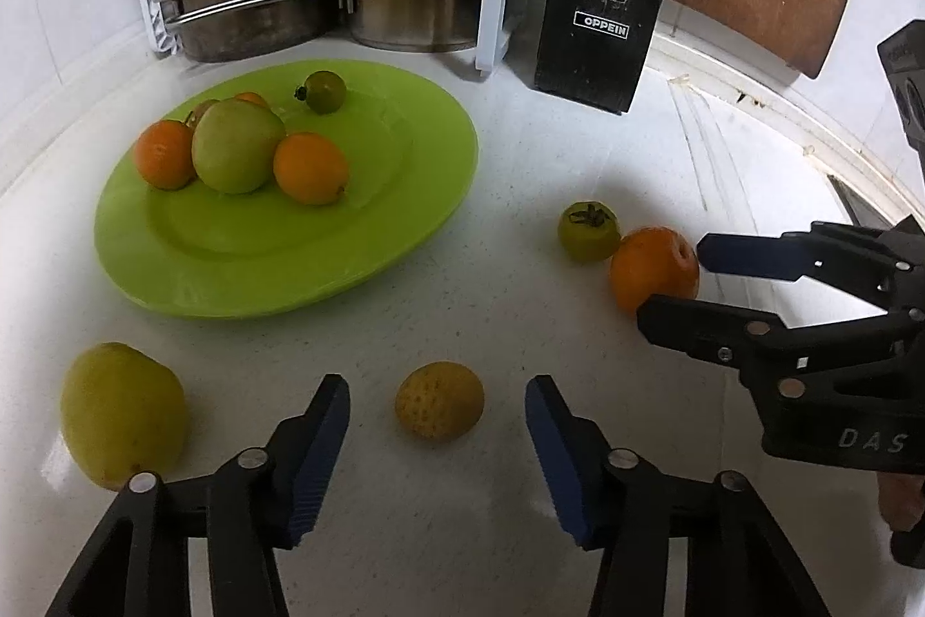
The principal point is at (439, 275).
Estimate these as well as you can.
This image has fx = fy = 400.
What is the camera-relative position of the green apple, in cm, with the axes x right, y down, z forward? -9.2, -5.9, 16.0
